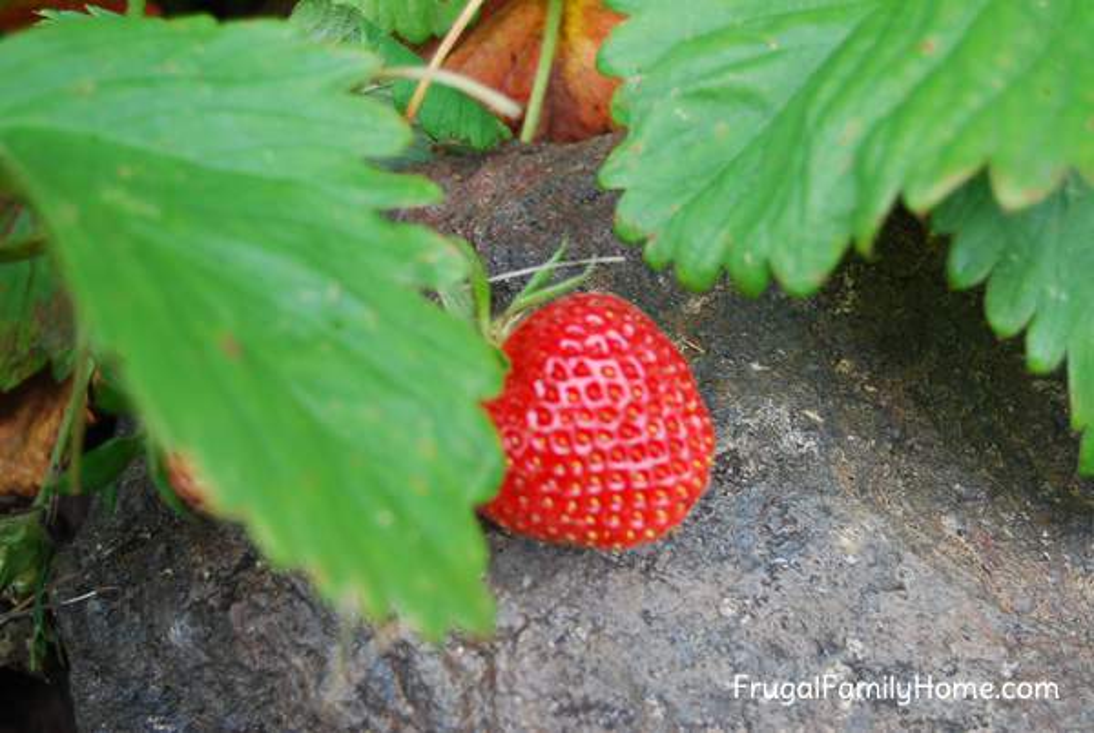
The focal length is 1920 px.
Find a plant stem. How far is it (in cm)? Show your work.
Location: (70, 427)
Opposite edges: (46, 505), (86, 341)
Span in pixels = √((86 − 46)² + (505 − 341)²) = 169 px
True span ≈ 2.4 cm
Distance = focal length × true span / span in pixels = 1920 × 2.4 / 169 = 27.3 cm
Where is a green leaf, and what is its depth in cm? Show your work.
Location: (101, 465)
Opposite edges: (55, 493), (143, 440)
Span in pixels = √((143 − 55)² + (493 − 440)²) = 103 px
True span ≈ 1.5 cm
Distance = focal length × true span / span in pixels = 1920 × 1.5 / 103 = 28.0 cm
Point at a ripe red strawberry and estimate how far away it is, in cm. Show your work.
Location: (598, 427)
Opposite edges: (586, 294), (609, 547)
Span in pixels = √((609 − 586)² + (547 − 294)²) = 254 px
True span ≈ 3.3 cm
Distance = focal length × true span / span in pixels = 1920 × 3.3 / 254 = 24.9 cm
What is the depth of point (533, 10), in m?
0.351
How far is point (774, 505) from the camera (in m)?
0.271
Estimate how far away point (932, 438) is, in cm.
28.8
